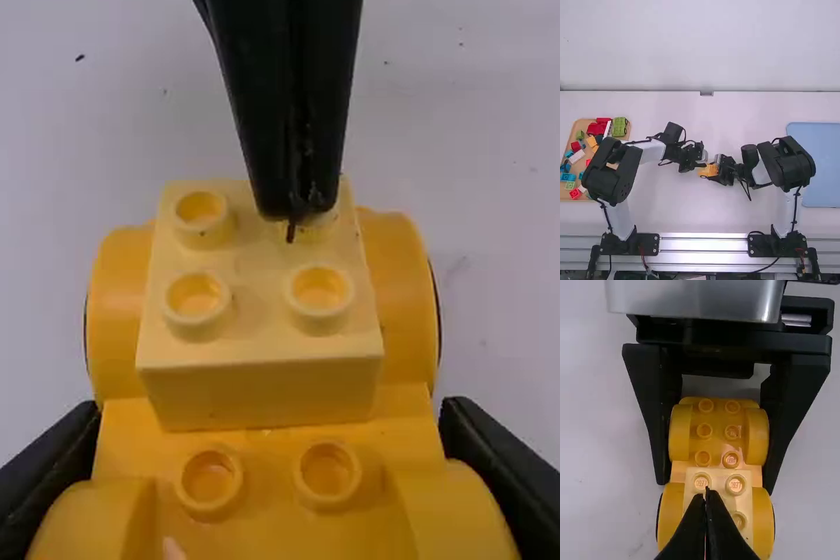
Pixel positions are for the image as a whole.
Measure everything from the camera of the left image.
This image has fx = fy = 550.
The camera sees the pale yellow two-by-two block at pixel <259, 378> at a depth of 3 inches.
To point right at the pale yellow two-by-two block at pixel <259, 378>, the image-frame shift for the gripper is up.
